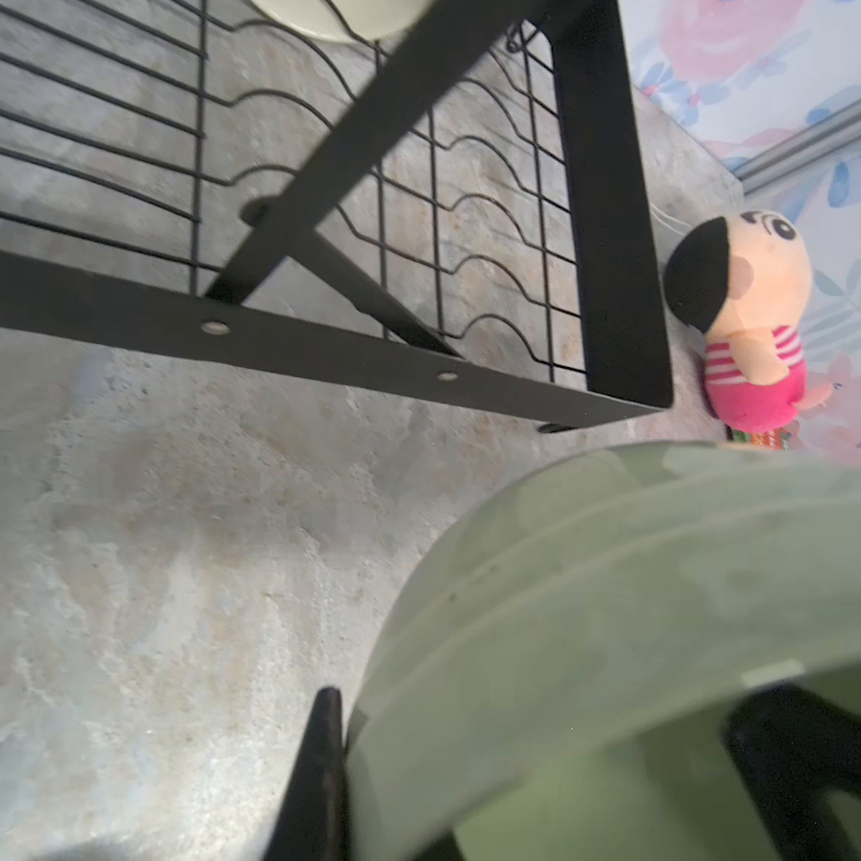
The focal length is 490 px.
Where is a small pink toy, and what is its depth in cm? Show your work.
Position in the image: (737, 279)
Edge pixels: (717, 217), (786, 424)
Apparent size = sqrt((786 - 717)**2 + (424 - 217)**2) = 218 px
True size ~ 17.2 cm
Distance = focal length * true size / apparent size = 490 * 17.2 / 218 = 38.7 cm
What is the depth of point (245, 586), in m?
0.20
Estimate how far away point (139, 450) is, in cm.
19.1
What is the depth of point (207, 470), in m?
0.20
